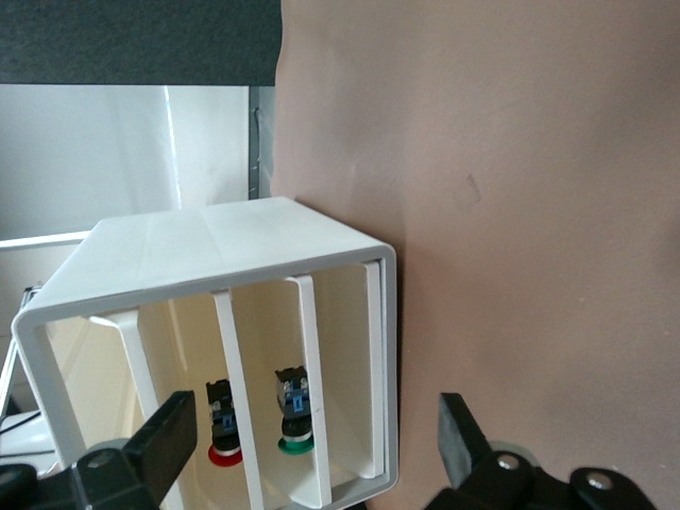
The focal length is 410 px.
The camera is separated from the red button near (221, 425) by 37 centimeters.
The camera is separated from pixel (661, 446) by 18 centimeters.
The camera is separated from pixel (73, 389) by 32 centimeters.
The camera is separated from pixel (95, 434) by 35 centimeters.
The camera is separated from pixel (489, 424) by 29 centimeters.
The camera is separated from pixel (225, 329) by 33 centimeters.
